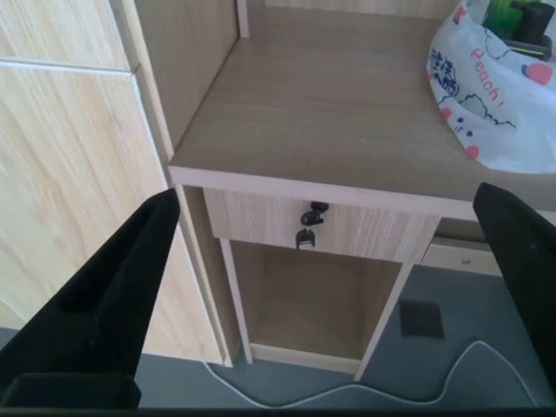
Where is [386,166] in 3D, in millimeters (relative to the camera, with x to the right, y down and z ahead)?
(120, -46, 420)

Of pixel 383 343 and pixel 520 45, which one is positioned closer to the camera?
pixel 520 45

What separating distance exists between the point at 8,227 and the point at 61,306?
0.58 meters

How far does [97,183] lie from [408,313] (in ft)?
2.76

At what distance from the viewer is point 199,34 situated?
45.8cm

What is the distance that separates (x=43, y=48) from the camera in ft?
1.11

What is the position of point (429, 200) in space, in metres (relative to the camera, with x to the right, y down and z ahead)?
(0.158, -0.007, 0.393)

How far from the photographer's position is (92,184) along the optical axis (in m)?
0.46

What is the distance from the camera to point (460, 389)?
0.89 metres

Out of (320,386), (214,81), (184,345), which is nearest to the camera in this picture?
(214,81)

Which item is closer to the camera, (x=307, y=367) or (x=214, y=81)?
(x=214, y=81)

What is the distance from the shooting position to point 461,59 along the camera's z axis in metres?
0.43

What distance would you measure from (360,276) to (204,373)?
1.448ft

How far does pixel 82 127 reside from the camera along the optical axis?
398 mm

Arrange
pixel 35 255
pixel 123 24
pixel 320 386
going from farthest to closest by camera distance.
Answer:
pixel 320 386, pixel 35 255, pixel 123 24

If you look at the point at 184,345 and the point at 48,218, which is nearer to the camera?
the point at 48,218

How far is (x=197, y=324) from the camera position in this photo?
2.327ft

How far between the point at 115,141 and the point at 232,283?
1.031 ft

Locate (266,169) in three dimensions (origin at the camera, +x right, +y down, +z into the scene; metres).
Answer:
(-0.011, -0.041, 0.413)

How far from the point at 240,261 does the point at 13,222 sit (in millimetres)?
328

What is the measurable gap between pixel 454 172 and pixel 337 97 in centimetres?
18.0

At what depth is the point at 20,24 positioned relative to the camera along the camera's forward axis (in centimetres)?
32.7

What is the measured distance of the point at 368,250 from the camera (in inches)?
19.31
